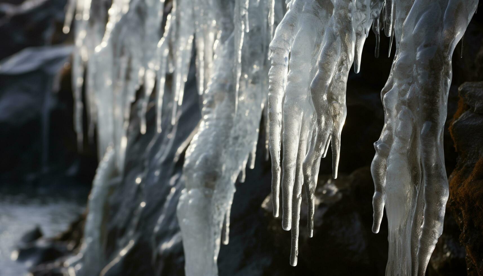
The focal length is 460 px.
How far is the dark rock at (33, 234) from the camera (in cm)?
587.1
